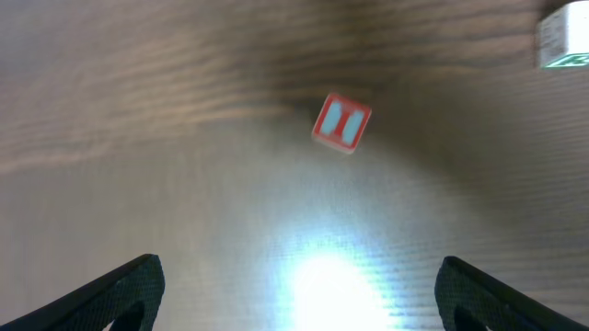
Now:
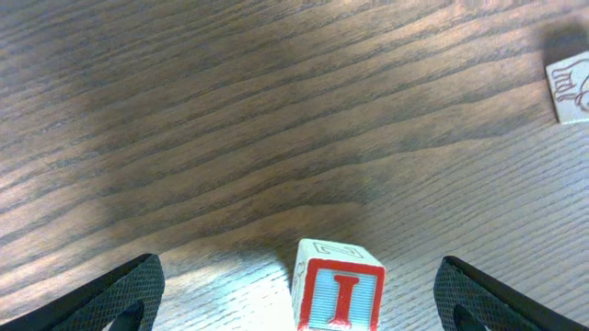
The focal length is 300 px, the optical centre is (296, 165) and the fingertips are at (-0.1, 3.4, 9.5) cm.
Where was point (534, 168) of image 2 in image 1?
[507, 96]
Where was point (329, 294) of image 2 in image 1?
[335, 118]
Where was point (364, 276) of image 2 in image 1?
[357, 111]
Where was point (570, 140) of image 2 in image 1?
[542, 82]
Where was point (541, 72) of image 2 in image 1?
[533, 28]
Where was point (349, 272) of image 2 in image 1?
[349, 107]
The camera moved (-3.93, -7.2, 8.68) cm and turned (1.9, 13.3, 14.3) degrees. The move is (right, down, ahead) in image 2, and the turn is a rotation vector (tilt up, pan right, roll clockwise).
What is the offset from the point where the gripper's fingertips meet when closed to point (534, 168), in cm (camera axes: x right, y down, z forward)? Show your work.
Same point in image 1: (507, 96)
Lens distortion: small
Without the rotation = (507, 96) rotated by (-1.9, -13.3, -14.3) degrees = (397, 78)
Parallax in x = 397 - 534 = -137 px
Pixels from centre = 397 - 296 = 101 px
Depth = (focal length * move right - pixels from centre * move ahead) / parallax = (300 * (-3.93) - 101 * 8.68) / (-137) = (-1179 - 876.68) / (-137) = -2055.68 / (-137) = 15.0 cm
Right of the camera ≈ 12.1 cm
Down from the camera ≈ 0.2 cm
Offset = (right, down, depth) - fingertips = (12.1, 0.2, 15.0) - (-0.1, 3.4, 9.5) = (12.2, -3.2, 5.5) cm
If I closed now, would that point be between the fingertips? no
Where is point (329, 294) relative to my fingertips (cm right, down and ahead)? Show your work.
Same point in image 1: (335, 118)
Lens distortion: small
Without the rotation = (335, 118) rotated by (-1.9, -13.3, -14.3) degrees = (254, 129)
Parallax in y = 129 - 294 = -165 px
Pixels from centre = 129 - 165 = -36 px
Depth = (focal length * move down - pixels from centre * move ahead) / parallax = (300 * (-7.2) - (-36) * 8.68) / (-165) = (-2160 - (-312.48)) / (-165) = -1847.52 / (-165) = 11.2 cm
Right of the camera = (x - centre x) * depth / focal length = (329 - 296) * 11.2 / 300 = 1.2 cm
Down from the camera = (y - centre y) * depth / focal length = (294 - 165) * 11.2 / 300 = 4.8 cm
Offset = (right, down, depth) - fingertips = (1.2, 4.8, 11.2) - (-0.1, 3.4, 9.5) = (1.3, 1.4, 1.7) cm
If I closed now, would that point be between the fingertips? no
